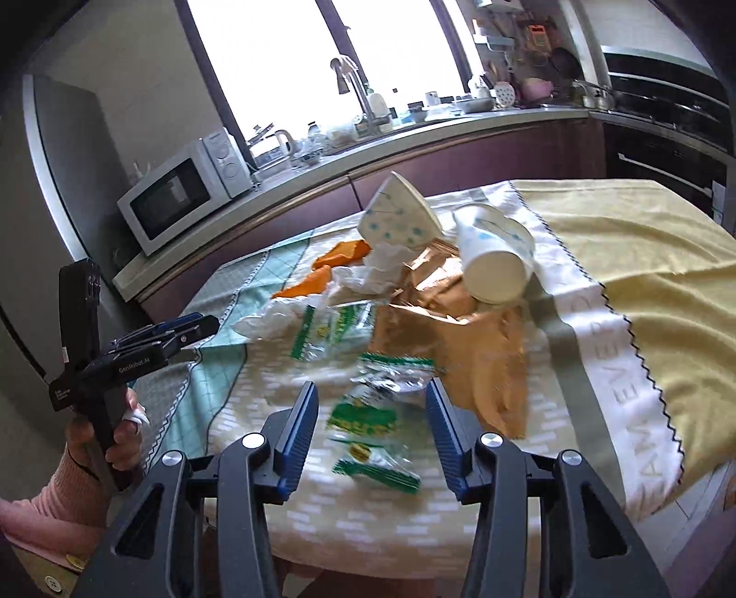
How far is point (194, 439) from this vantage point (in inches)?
8.26

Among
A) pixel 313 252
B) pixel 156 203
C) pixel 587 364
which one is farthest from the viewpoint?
pixel 156 203

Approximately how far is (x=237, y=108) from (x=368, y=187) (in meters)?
0.912

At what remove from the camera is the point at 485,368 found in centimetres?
15.8

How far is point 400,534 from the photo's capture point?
0.386 feet

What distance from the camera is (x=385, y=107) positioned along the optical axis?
1.045 meters

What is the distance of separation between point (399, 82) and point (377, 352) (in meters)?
1.473

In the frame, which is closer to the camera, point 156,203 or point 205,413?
point 205,413

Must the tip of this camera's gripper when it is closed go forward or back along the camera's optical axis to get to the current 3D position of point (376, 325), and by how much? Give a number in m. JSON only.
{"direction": "forward", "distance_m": 0.076}

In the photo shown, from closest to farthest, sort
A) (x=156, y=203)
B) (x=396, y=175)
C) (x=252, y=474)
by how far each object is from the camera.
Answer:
(x=252, y=474)
(x=396, y=175)
(x=156, y=203)

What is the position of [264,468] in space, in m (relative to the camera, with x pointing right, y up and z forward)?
(-0.031, -0.044, 0.071)

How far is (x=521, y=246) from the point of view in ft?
0.710

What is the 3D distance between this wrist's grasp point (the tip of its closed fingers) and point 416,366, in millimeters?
40

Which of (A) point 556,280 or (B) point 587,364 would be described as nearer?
(B) point 587,364

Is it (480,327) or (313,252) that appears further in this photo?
(313,252)

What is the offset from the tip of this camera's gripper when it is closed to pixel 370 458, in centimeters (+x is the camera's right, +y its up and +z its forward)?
(0.0, -4.0, 1.2)

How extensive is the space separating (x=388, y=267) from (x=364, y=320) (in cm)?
7.4

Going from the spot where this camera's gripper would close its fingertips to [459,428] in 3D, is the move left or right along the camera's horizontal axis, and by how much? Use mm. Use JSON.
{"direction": "right", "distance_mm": 29}

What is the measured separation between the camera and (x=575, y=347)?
155 millimetres

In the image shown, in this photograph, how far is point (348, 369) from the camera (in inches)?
8.45

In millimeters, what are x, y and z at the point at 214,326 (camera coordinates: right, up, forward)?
(-138, -7, 224)

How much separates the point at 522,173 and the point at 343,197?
0.741 m

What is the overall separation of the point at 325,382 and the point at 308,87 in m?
1.454

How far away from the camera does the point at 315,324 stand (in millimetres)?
257

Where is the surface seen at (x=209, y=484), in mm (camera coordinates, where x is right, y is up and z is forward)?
(-47, -49, 63)

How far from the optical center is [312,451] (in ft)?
0.571

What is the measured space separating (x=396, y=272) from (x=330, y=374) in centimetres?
12.2
